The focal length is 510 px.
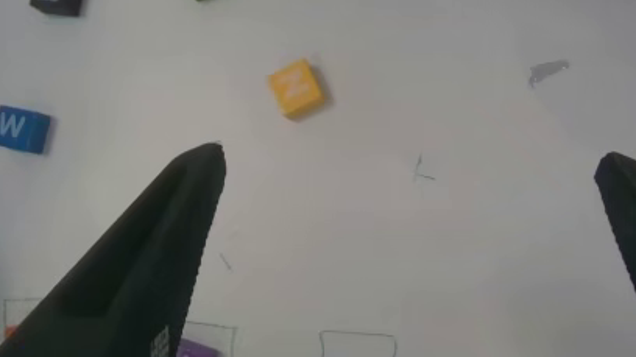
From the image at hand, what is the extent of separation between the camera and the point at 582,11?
0.323 m

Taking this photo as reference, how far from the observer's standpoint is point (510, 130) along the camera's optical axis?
1.064 ft

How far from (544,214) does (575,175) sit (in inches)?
1.28

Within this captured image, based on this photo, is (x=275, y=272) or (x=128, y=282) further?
(x=275, y=272)

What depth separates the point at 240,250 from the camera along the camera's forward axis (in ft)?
1.159

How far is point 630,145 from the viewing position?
0.308 m

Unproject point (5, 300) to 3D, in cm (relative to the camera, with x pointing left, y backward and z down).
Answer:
(22.3, -38.5, 8.8)

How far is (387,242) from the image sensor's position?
0.333 meters

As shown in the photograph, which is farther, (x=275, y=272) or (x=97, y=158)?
(x=97, y=158)

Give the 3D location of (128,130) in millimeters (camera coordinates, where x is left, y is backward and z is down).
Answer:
(135, -380, -35)

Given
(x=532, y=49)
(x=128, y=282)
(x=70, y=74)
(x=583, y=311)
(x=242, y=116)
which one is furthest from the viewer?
(x=70, y=74)

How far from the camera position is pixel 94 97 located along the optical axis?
15.28 inches

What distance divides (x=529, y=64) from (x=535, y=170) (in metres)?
0.071

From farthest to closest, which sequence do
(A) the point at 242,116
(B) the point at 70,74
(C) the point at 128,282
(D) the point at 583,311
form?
1. (B) the point at 70,74
2. (A) the point at 242,116
3. (D) the point at 583,311
4. (C) the point at 128,282

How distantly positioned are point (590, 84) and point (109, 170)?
338 millimetres

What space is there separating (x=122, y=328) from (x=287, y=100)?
270 millimetres

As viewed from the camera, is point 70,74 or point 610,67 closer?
point 610,67

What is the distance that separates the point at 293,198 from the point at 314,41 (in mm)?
111

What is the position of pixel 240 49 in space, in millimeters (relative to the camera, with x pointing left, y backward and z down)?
(54, -369, -92)

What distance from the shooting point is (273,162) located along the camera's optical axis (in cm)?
35.5

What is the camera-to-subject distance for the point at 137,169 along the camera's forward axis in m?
0.375

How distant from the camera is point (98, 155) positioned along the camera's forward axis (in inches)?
15.05
